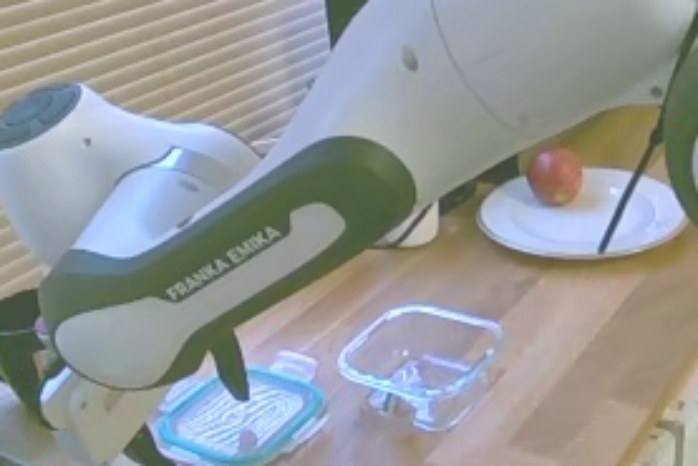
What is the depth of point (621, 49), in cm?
43.5
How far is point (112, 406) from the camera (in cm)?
72.1
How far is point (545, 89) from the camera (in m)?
0.453
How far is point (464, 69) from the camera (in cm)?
45.7
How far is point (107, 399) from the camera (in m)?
0.718
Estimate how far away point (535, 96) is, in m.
0.457
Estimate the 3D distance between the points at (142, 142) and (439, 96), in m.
0.238
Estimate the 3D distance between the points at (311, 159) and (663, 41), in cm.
17.2
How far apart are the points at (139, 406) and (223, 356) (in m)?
0.102
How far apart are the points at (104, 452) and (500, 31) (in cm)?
46.4
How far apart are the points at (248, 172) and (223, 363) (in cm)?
26.6
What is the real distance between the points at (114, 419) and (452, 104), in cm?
40.6
